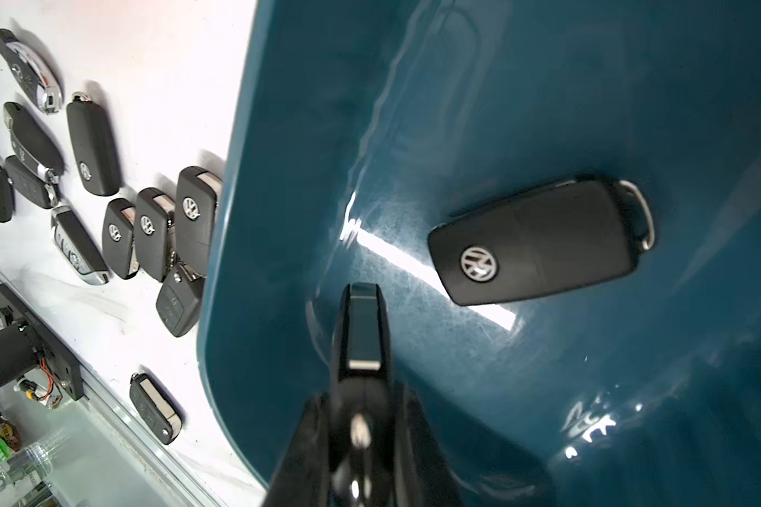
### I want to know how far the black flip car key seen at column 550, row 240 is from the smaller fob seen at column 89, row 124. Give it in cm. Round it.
29 cm

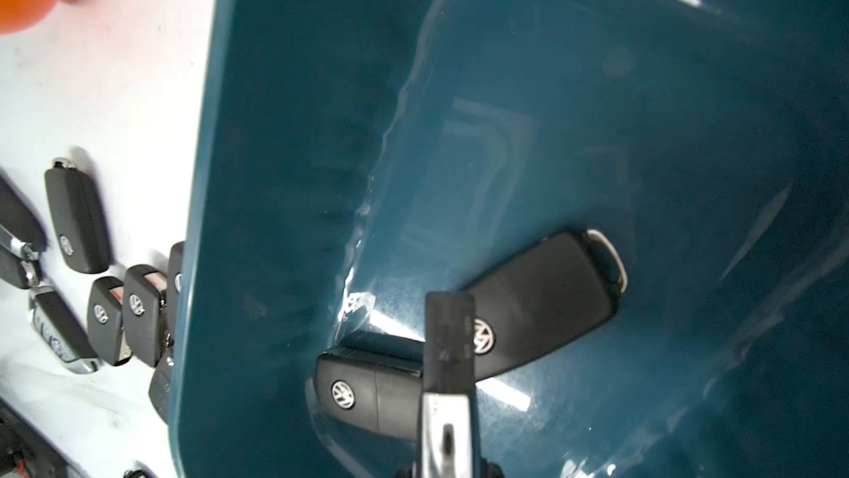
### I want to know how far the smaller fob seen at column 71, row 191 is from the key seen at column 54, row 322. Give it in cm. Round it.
13 cm

